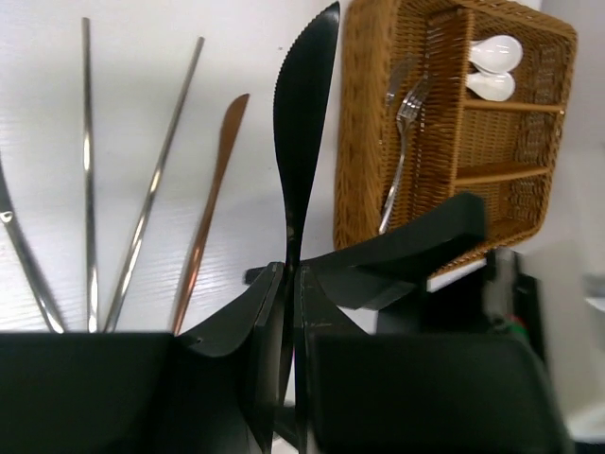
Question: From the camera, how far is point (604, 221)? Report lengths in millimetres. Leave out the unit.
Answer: 577

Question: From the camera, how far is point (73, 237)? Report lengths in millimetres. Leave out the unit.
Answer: 246

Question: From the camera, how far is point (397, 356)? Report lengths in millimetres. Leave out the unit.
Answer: 33

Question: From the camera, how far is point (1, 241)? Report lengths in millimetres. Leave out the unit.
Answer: 223

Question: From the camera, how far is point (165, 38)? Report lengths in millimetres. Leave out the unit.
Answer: 252

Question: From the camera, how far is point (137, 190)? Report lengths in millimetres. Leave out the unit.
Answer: 264

